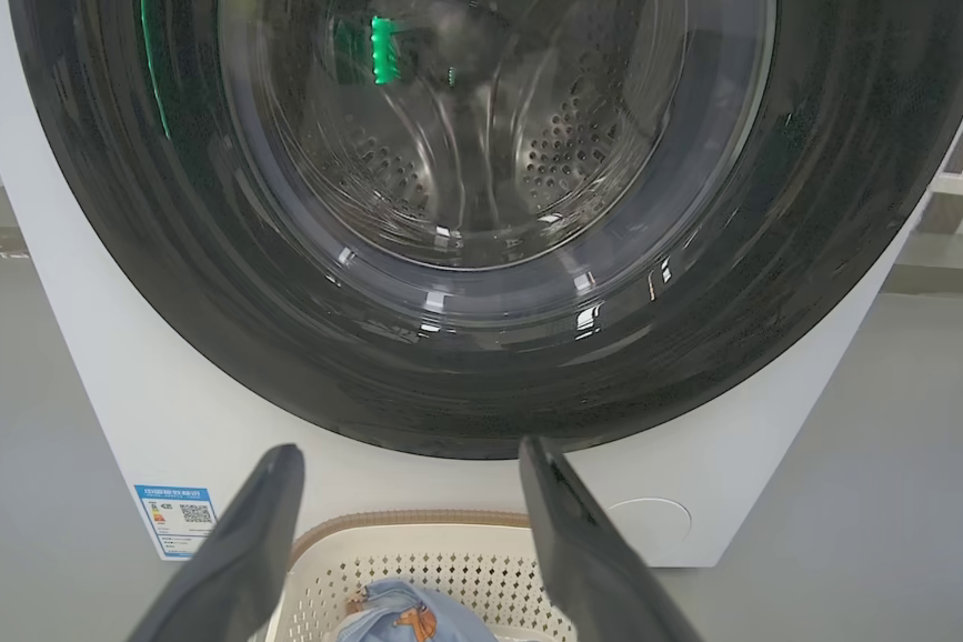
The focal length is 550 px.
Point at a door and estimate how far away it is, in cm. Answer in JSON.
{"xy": [494, 382], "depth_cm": 37.0}
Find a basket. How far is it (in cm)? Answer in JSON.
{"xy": [405, 537], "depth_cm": 46.3}
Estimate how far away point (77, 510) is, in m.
0.593
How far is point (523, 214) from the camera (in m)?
0.375
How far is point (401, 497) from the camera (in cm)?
47.4
